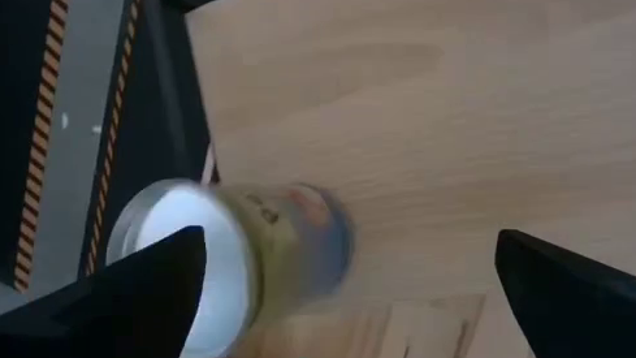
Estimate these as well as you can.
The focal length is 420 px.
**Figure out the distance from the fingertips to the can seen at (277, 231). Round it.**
about 6 cm

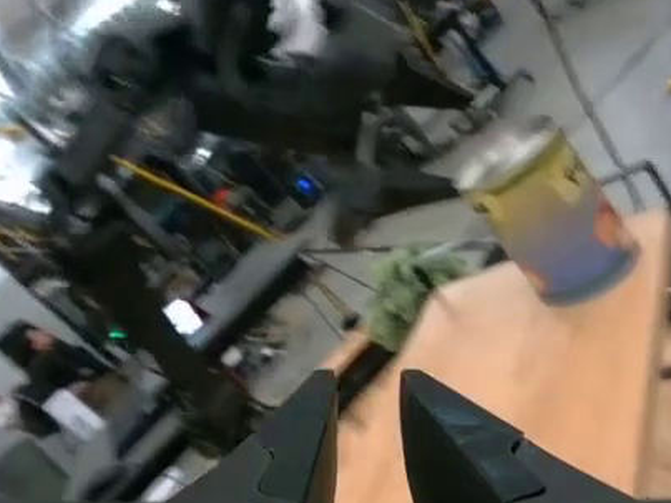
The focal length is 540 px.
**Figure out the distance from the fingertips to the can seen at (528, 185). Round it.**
about 22 cm

